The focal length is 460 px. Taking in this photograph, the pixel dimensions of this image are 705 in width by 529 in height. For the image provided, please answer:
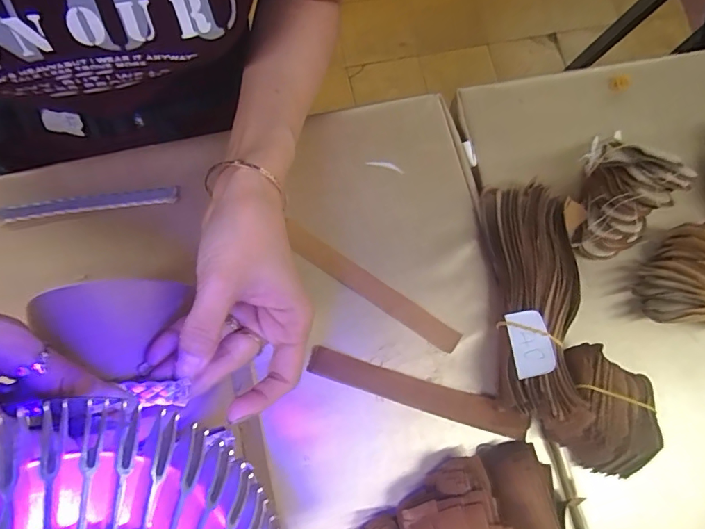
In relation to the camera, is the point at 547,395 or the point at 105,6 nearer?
the point at 105,6

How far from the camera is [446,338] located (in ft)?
1.191

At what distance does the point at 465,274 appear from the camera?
38.0cm

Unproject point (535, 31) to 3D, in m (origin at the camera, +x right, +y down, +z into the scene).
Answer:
(0.481, -0.608, 1.243)

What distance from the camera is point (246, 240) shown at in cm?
24.9

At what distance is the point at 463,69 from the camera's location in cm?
122.1

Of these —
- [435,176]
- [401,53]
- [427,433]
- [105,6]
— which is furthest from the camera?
[401,53]

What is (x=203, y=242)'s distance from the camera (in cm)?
24.7

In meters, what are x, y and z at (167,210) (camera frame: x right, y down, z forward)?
(-0.152, -0.044, 0.379)

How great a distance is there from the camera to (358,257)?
1.241ft

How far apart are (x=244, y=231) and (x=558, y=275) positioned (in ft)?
0.768

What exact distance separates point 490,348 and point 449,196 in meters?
0.132

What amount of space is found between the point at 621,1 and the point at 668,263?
1.102 meters

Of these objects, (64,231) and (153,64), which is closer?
(153,64)

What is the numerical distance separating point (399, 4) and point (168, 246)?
1210 mm

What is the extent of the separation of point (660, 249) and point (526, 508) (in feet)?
0.776

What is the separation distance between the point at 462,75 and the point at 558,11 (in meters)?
0.302

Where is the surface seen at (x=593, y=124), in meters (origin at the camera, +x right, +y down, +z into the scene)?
(0.219, -0.127, 0.427)

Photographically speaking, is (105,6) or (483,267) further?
(483,267)

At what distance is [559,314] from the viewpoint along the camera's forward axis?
334 mm

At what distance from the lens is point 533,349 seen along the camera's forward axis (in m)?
0.324

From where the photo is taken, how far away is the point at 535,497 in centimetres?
29.9

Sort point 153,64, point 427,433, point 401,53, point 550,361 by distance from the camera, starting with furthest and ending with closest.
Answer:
point 401,53 → point 427,433 → point 550,361 → point 153,64
